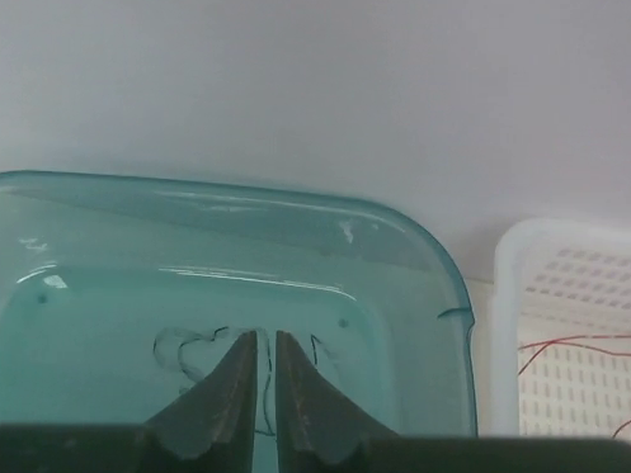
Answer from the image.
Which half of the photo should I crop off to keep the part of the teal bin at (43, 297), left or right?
right
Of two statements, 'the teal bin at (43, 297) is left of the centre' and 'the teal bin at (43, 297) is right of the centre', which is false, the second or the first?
the second
